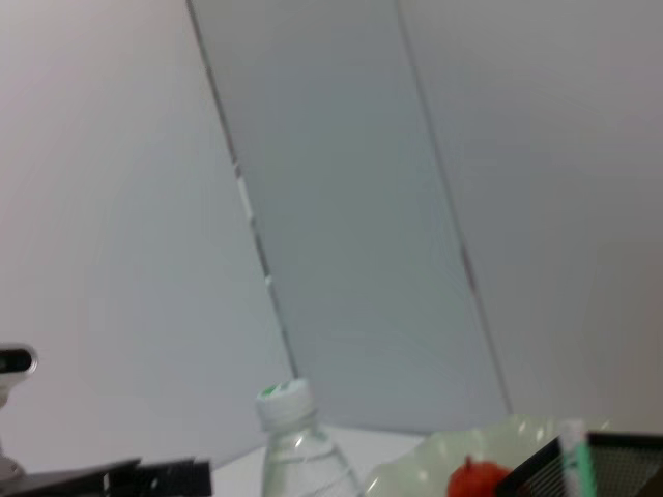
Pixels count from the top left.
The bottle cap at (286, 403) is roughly 3.2 centimeters across.
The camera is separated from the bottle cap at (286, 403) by 35.4 centimeters.
